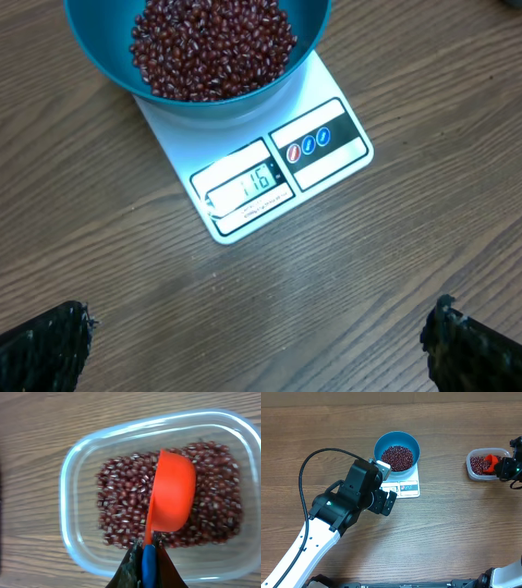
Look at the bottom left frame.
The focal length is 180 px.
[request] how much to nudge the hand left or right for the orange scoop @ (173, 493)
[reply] Right by 1.4cm
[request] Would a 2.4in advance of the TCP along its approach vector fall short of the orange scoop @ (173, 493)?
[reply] No
